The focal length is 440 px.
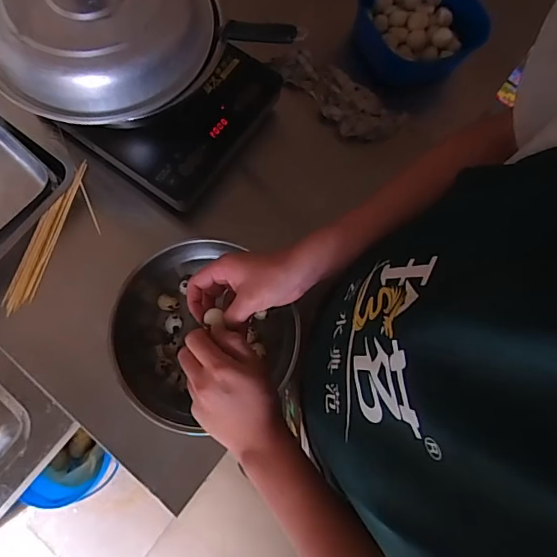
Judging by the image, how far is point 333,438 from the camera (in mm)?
384

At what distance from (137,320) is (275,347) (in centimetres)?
21.4

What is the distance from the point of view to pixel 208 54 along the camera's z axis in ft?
1.869

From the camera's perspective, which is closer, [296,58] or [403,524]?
[403,524]

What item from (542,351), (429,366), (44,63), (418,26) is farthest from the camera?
(418,26)

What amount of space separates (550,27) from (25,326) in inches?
29.32

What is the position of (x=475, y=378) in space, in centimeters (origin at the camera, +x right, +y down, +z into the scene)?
(10.4, 5.1, 25.0)

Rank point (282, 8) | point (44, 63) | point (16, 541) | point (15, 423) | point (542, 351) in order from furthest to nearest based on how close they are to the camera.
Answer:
point (16, 541) > point (282, 8) > point (15, 423) > point (44, 63) > point (542, 351)

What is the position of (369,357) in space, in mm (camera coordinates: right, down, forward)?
(65, 55, 332)

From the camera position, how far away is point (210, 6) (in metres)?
0.585

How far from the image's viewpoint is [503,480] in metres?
0.233

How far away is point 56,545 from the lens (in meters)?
1.322

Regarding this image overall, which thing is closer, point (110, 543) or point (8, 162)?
point (8, 162)

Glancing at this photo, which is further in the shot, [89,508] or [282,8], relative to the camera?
[89,508]

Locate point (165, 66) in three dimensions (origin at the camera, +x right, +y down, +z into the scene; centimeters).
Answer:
(-14.4, -27.3, 52.3)

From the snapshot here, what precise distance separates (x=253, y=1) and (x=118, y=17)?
0.765 metres

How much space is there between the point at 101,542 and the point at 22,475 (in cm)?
90.6

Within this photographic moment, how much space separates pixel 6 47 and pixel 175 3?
0.219m

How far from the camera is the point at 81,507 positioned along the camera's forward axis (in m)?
1.336

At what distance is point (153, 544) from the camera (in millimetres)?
1349

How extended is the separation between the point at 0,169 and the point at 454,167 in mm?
669

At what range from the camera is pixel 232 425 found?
0.448m

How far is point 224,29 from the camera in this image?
572 millimetres
